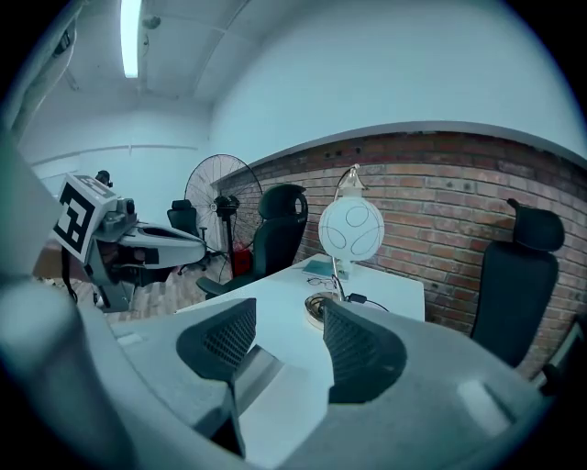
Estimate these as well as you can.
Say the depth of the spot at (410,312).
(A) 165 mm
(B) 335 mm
(B) 335 mm
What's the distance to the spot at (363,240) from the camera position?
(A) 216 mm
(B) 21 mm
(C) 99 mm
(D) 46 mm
(A) 216 mm
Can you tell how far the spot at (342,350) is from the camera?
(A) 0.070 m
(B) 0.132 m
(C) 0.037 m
(A) 0.070 m
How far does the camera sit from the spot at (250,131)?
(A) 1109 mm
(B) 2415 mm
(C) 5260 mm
(A) 1109 mm
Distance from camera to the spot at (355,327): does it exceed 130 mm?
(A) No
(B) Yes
(A) No
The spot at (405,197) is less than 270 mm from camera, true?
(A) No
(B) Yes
(A) No
